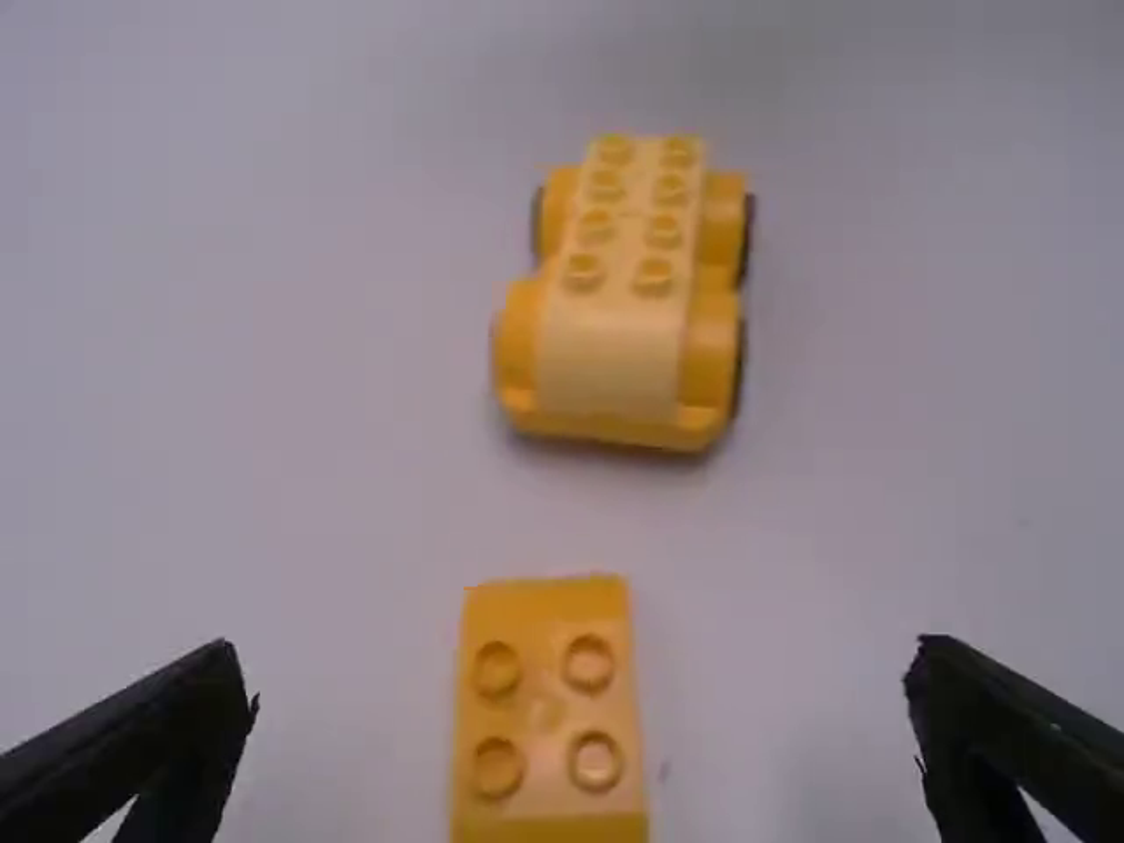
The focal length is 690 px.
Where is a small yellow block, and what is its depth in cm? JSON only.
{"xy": [547, 712], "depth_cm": 11.7}
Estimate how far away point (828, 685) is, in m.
0.137
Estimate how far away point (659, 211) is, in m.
0.164
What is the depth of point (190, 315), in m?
0.211
